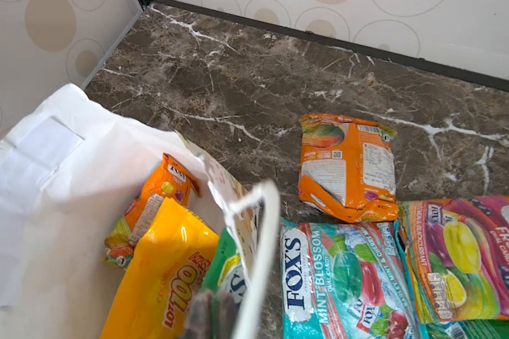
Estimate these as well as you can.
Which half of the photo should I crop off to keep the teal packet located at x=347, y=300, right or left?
left

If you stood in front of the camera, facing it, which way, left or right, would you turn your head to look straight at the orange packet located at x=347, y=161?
left

